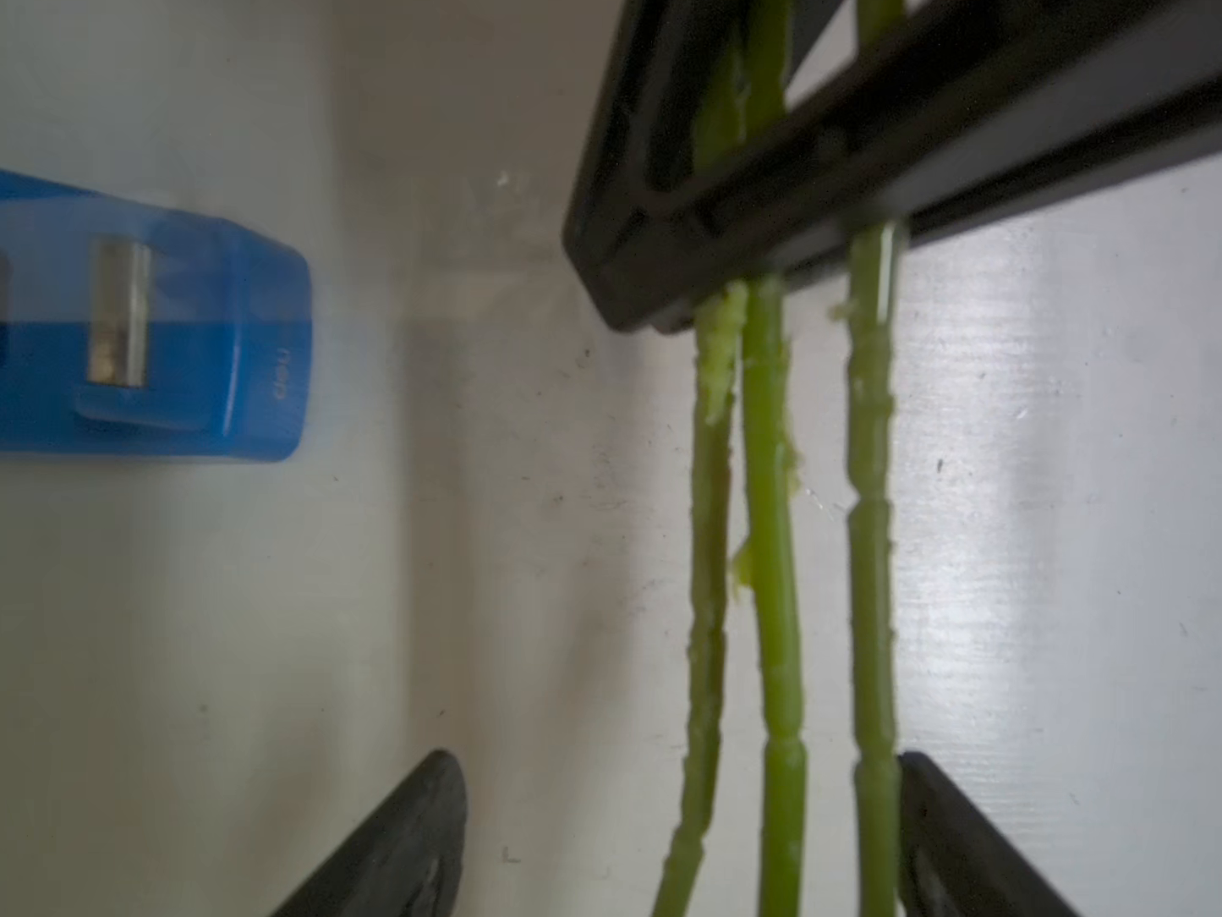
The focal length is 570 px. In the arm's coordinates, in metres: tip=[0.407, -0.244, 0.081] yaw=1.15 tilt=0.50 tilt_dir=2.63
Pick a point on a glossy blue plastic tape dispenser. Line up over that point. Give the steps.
Glossy blue plastic tape dispenser: at (83, 321)
Spot straight below the gripper: (669, 668)
Error right in the image ≈ -0.112 m
Error up in the image ≈ 0.077 m
Image right, in the arm's axes = (cos(yaw), sin(yaw)) = (cos(1.15), sin(1.15)) = (0.408, 0.913)
Image up, in the arm's axes = (-sin(yaw), cos(yaw)) = (-0.913, 0.408)
Move = error right × image right + error up × image up = -0.112 × (0.408, 0.913) + 0.077 × (-0.913, 0.408) = (-0.116, -0.071) m
Target = tip + move = (0.407, -0.244) + (-0.116, -0.071) = (0.291, -0.315) m
Distance to move = √((-0.116)² + (-0.071)²) = 0.136 m
Lined up to begin with (within 0.02 m)? 0.136 ≥ 0.02, so no
